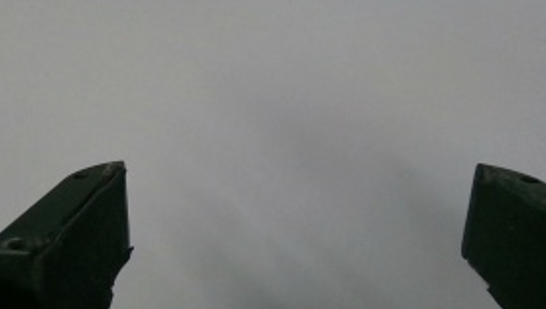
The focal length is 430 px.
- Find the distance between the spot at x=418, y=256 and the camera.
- 13.9 cm
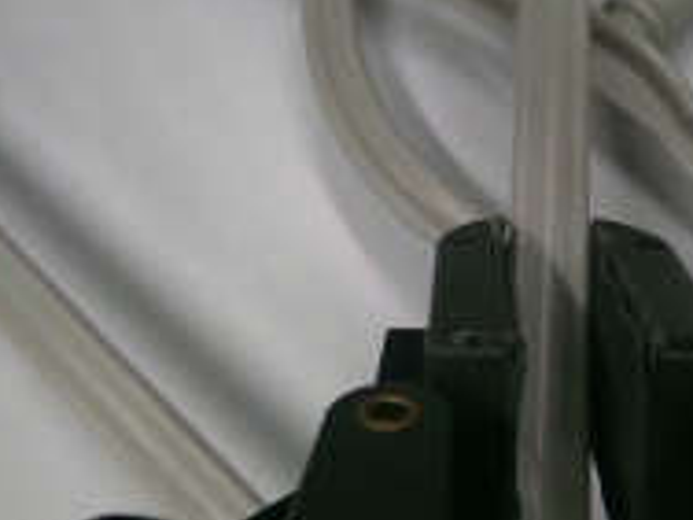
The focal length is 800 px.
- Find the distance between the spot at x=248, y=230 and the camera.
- 15.7 cm
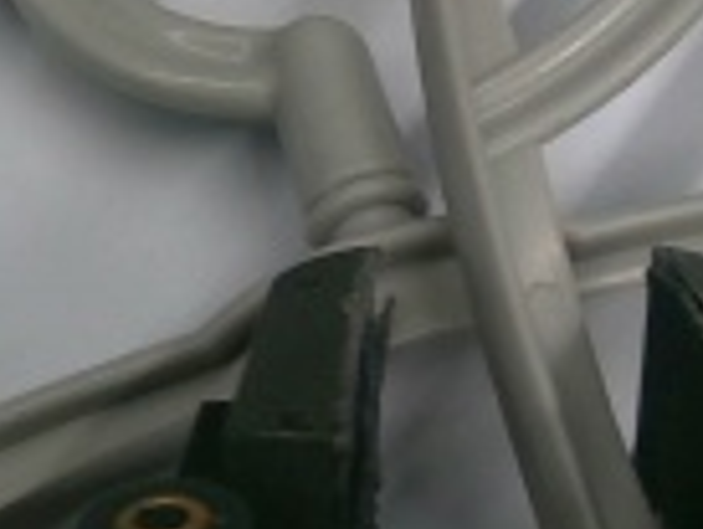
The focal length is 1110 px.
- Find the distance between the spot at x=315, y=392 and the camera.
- 7.6 cm
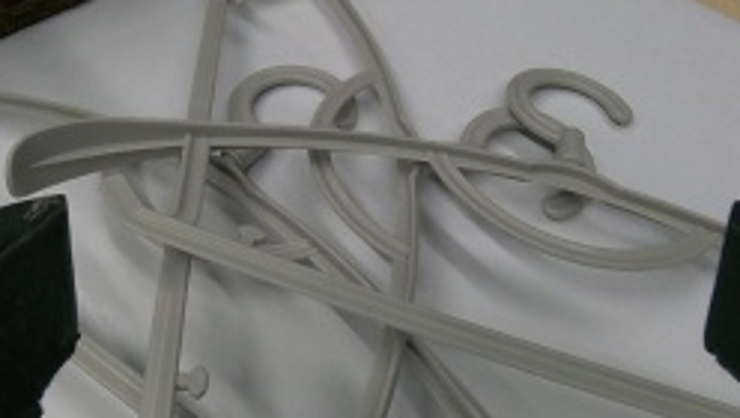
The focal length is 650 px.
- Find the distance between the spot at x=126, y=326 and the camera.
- 26.1 cm
